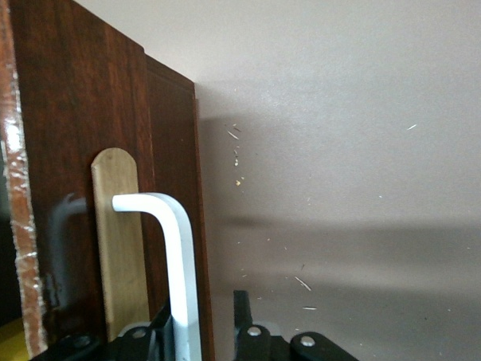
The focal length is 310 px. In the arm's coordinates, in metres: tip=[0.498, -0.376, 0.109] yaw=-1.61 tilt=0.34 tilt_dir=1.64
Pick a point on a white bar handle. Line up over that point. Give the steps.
White bar handle: at (180, 263)
Where the gripper would land: (260, 249)
Gap right in the picture ~ 0.003 m
Gap up in the picture ~ 0.039 m (measured parallel to the ground, though from here the point appears below the landing spot)
Picture right, in the arm's axes = (cos(yaw), sin(yaw)) = (cos(-1.61), sin(-1.61)) = (-0.039, -0.999)
Picture up, in the arm's axes = (-sin(yaw), cos(yaw)) = (0.999, -0.039)
Move = gap right * picture right + gap up * picture up = 0.003 * (-0.039, -0.999) + 0.039 * (0.999, -0.039) = (0.039, -0.005) m
Target = tip + move = (0.498, -0.376) + (0.039, -0.005) = (0.537, -0.381) m
Length of the move = sqrt(0.039**2 + (-0.005)**2) = 0.039 m
Lined up already (within 0.02 m)? 0.039 >= 0.02, so no
